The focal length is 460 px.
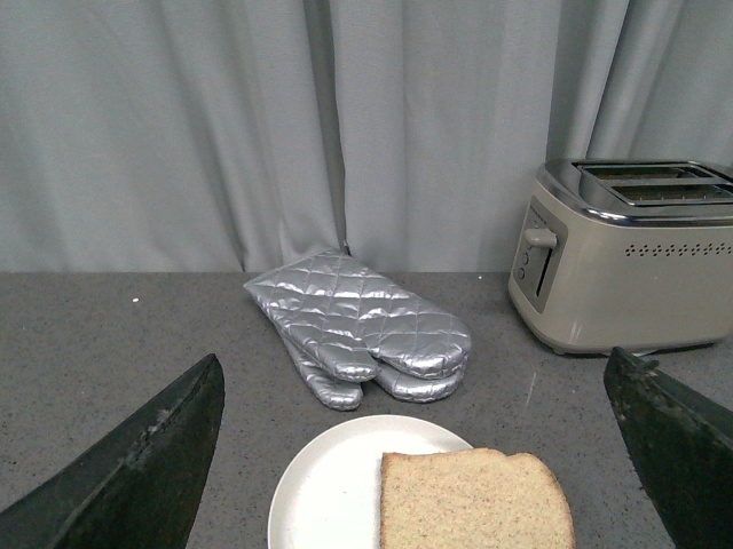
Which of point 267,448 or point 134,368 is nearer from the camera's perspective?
point 267,448

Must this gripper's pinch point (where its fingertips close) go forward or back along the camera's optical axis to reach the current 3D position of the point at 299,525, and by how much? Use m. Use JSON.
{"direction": "forward", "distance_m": 0.254}

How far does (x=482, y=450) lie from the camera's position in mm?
380

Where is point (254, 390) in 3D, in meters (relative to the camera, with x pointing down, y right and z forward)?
(0.114, -0.116, 0.477)

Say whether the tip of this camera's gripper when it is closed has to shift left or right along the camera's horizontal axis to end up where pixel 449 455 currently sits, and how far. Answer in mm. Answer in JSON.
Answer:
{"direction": "right", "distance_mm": 60}

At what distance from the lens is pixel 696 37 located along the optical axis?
1.787 feet

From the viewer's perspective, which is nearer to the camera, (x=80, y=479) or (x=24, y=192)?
(x=80, y=479)

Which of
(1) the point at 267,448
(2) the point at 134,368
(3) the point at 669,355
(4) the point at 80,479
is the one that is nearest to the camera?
(4) the point at 80,479

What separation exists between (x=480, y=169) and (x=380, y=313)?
0.757 feet

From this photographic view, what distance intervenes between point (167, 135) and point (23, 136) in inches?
6.96

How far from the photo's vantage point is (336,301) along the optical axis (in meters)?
0.561

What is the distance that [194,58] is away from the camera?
0.514 meters

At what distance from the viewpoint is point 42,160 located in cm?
57.1

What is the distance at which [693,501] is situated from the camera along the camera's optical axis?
75 millimetres

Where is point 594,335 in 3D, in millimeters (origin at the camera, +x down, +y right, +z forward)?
(60, 251, 499)

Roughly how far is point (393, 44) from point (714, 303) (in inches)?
17.43

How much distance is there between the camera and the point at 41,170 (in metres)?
0.579

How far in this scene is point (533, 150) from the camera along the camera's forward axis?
1.866 ft

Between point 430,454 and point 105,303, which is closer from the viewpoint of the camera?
point 430,454

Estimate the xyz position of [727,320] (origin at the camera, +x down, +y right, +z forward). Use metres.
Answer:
(0.043, 0.399, 0.499)

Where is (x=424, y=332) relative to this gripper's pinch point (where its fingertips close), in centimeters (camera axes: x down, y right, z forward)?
(3.6, 5.2, 38.8)

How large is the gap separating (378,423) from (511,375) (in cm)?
16.9

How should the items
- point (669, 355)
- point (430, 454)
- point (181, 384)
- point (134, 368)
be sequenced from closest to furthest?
1. point (181, 384)
2. point (430, 454)
3. point (134, 368)
4. point (669, 355)

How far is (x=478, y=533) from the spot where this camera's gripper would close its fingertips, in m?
0.291

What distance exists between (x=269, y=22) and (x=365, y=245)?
0.296m

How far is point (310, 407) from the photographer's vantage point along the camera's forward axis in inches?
18.15

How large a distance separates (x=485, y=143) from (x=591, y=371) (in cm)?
29.9
